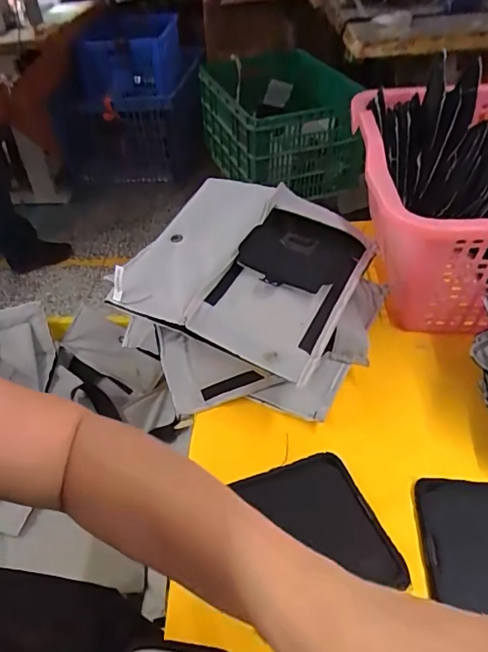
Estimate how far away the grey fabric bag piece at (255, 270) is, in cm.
53.7
